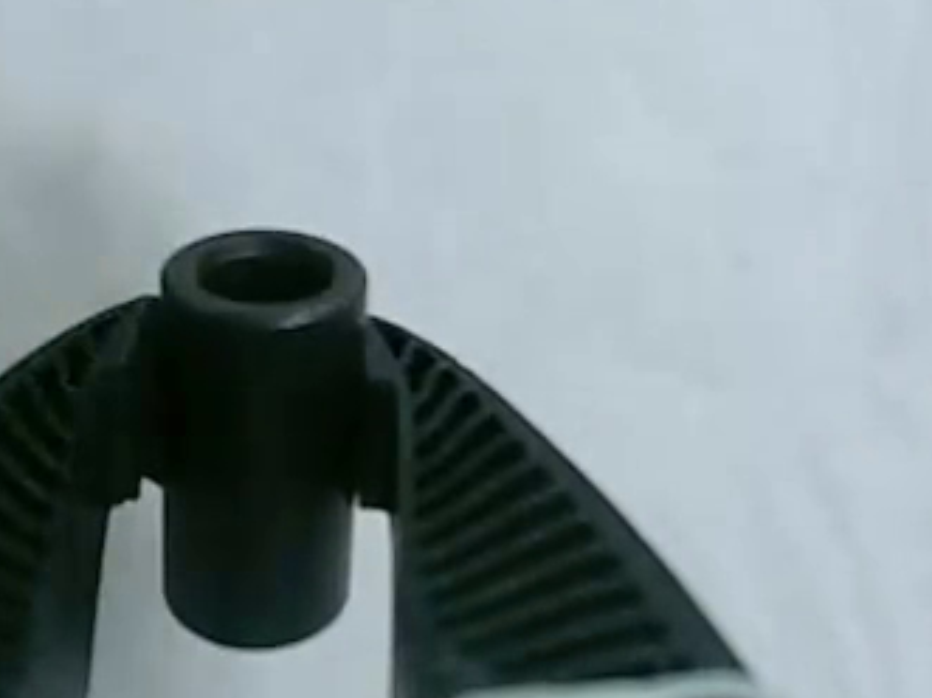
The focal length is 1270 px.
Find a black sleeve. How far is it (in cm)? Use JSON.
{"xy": [257, 493], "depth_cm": 12.1}
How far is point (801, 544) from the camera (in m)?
0.16
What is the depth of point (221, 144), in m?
0.17
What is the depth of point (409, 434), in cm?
11.2
